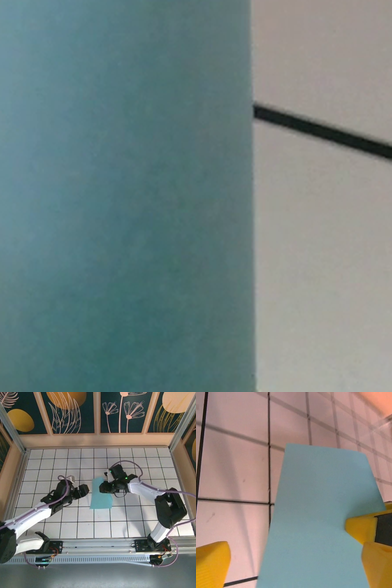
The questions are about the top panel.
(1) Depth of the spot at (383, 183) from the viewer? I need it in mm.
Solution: Estimated at 167 millimeters.
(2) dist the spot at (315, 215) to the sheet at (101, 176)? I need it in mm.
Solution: About 125 millimeters.
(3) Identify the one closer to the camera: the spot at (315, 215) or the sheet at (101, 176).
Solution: I'd say the sheet at (101, 176).
